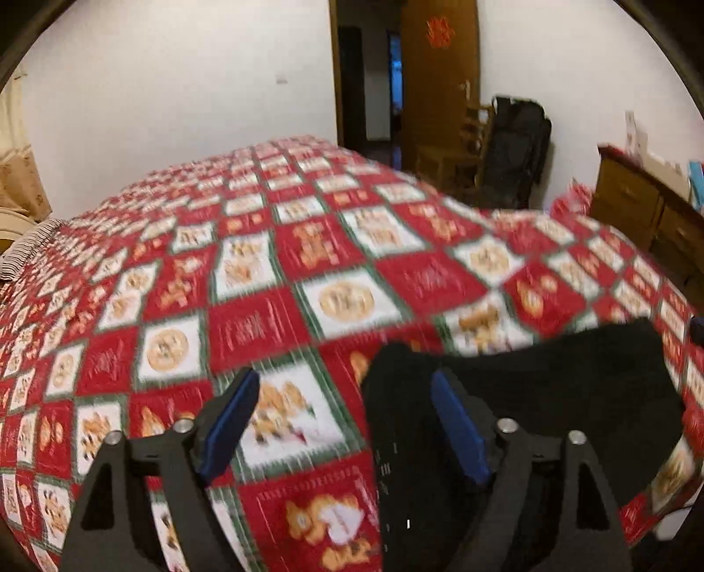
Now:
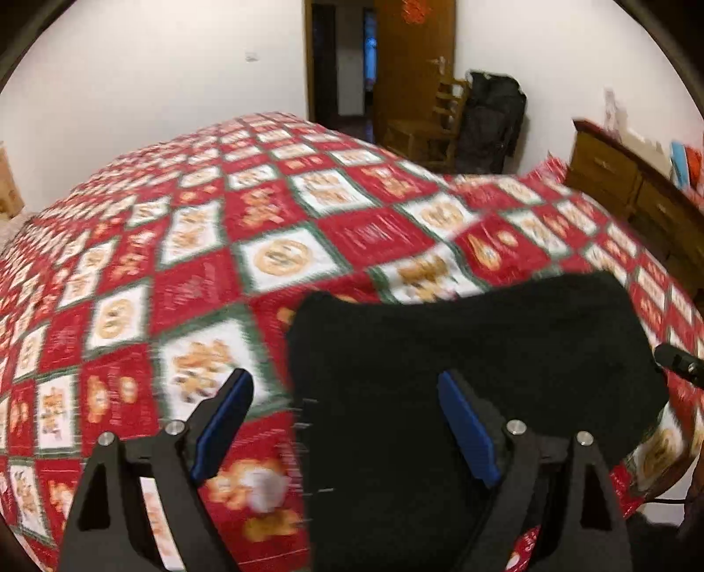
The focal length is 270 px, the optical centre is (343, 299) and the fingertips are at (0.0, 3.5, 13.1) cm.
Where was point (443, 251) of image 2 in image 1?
[495, 299]
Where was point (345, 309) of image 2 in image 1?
[417, 359]
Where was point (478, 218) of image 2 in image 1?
[523, 263]
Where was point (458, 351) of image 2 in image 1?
[512, 400]
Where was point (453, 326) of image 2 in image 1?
[507, 373]
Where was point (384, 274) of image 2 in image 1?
[446, 323]
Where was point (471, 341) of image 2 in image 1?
[526, 390]
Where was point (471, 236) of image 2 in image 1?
[518, 283]
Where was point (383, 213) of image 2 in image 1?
[435, 256]
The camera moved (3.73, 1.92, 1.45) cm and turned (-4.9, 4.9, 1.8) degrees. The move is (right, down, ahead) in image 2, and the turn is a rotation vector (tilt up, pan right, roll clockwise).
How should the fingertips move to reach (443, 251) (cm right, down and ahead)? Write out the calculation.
In image 1: (495, 299)
Lens distortion: too large to triangulate
Estimated depth ≈ 22.9 cm
Right of the camera ≈ 9.0 cm
Down from the camera ≈ -4.3 cm
From the fingertips = (right, down, depth) - fingertips = (9.0, -4.3, 22.9) - (0.0, 3.5, 13.1) = (9.0, -7.8, 9.8) cm
Between the fingers? no
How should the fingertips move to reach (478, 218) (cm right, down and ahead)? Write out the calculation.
In image 1: (523, 263)
Lens distortion: too large to triangulate
Estimated depth ≈ 27.4 cm
Right of the camera ≈ 15.6 cm
Down from the camera ≈ -9.5 cm
From the fingertips = (right, down, depth) - fingertips = (15.6, -9.5, 27.4) - (0.0, 3.5, 13.1) = (15.6, -13.0, 14.3) cm
Between the fingers? no
